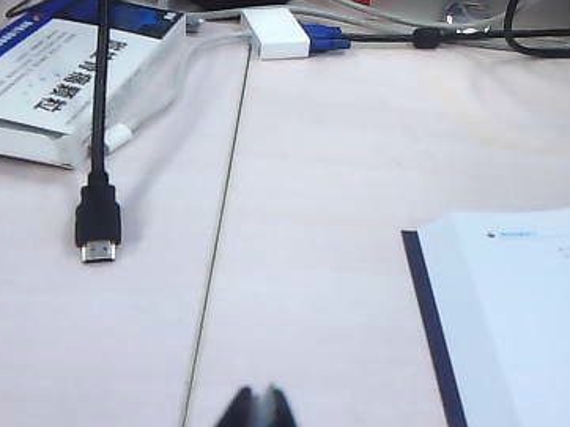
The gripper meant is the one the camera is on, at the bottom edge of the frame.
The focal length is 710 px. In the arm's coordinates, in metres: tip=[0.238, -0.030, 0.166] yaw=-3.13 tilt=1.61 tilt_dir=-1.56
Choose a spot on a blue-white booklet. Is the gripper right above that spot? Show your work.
Blue-white booklet: at (41, 77)
Where the gripper would land: below the picture
Offset right in the picture ≈ -0.152 m
Offset up in the picture ≈ 0.323 m
Picture right, in the arm's axes = (cos(yaw), sin(yaw)) = (cos(-3.13), sin(-3.13)) = (-1.000, -0.012)
Picture up, in the arm's axes = (-sin(yaw), cos(yaw)) = (0.012, -1.000)
Move = offset right · picture right + offset up · picture up = -0.152 · (-1.000, -0.012) + 0.323 · (0.012, -1.000) = (0.156, -0.321) m
New position = tip + move = (0.238, -0.030) + (0.156, -0.321) = (0.394, -0.351) m
Distance to move = √(0.156² + (-0.321)²) = 0.357 m
Lined up (within 0.02 m)? 0.357 ≥ 0.02, so no
